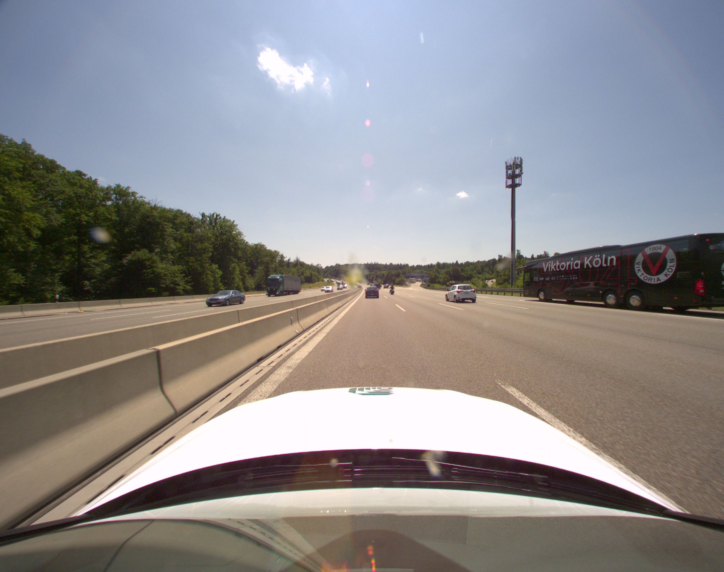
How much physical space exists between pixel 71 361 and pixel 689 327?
15598 mm

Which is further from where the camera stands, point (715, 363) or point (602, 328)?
point (602, 328)

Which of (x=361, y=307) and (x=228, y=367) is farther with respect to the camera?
(x=361, y=307)

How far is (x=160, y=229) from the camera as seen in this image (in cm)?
5996

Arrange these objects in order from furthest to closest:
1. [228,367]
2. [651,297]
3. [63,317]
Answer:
1. [63,317]
2. [651,297]
3. [228,367]

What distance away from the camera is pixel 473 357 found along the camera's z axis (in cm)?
573

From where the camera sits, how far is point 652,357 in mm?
5365

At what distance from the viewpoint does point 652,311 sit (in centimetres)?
1314

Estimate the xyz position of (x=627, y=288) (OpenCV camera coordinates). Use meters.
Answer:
(13.79, 0.20, 14.34)

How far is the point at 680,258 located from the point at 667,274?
803 millimetres

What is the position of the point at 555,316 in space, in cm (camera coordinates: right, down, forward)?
(859, 145, 1234)

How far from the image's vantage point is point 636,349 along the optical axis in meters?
6.11

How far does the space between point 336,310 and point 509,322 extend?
10.3 metres

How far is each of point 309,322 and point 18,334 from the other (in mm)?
12136

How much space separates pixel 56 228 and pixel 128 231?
21.5 m

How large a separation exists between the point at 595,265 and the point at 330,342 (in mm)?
17503

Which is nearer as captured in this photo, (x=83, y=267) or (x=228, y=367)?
(x=228, y=367)

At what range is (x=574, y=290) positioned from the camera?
17.9 m

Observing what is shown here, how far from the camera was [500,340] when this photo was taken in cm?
743

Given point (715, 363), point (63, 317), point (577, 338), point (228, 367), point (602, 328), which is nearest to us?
point (228, 367)

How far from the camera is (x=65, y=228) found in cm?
4391

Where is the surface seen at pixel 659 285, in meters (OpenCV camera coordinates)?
(13.73, 0.04, 12.72)

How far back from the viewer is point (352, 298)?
112 feet
